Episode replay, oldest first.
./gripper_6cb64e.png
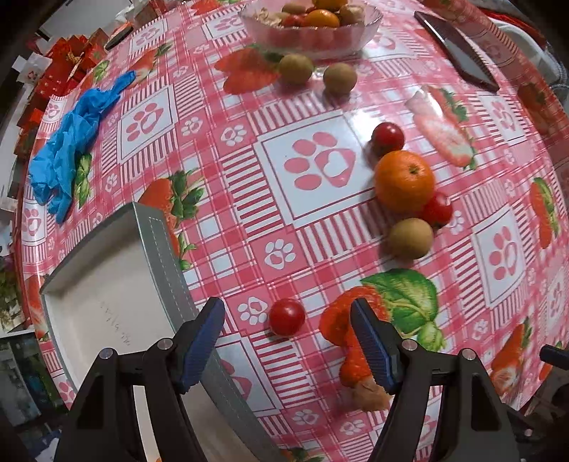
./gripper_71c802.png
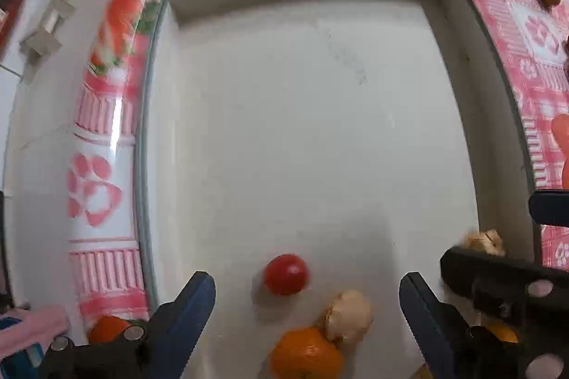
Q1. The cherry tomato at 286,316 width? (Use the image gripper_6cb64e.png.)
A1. 2.3 cm.

